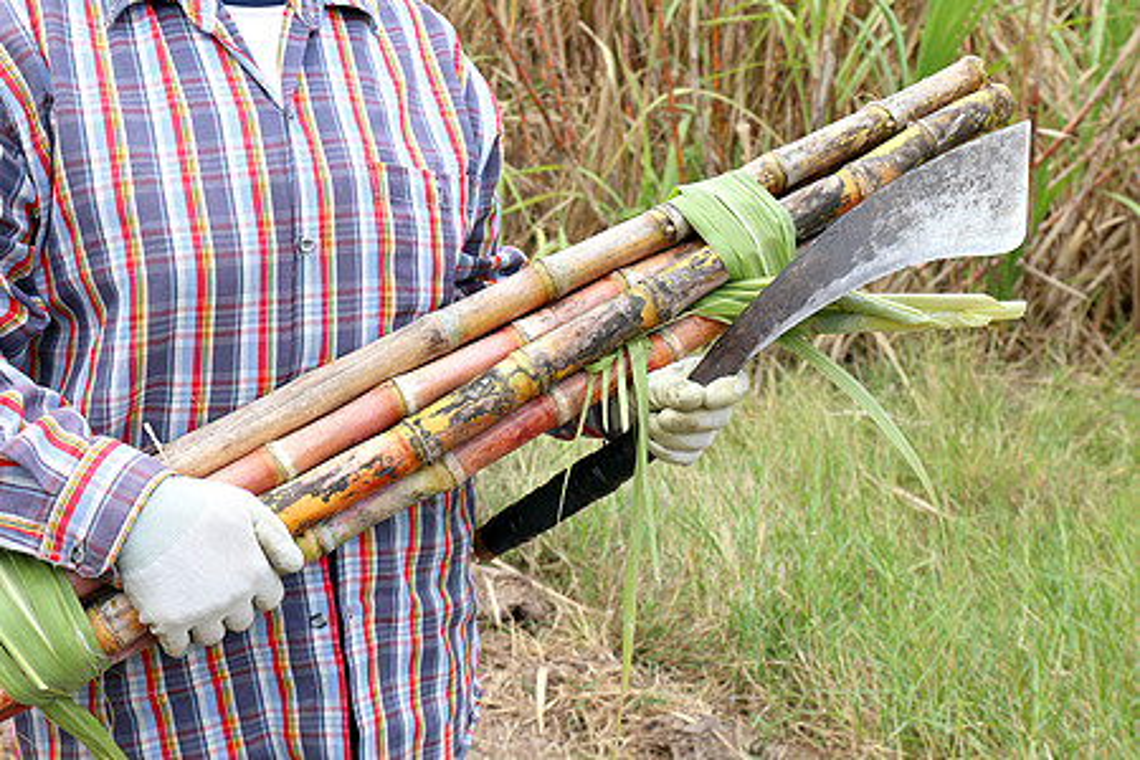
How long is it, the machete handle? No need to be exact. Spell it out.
one foot
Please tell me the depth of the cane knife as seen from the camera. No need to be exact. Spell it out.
five feet
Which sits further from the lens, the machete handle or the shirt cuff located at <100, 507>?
the machete handle
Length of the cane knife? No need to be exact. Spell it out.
two feet
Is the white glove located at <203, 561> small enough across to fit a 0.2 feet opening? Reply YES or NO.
NO
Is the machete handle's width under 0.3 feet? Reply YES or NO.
YES
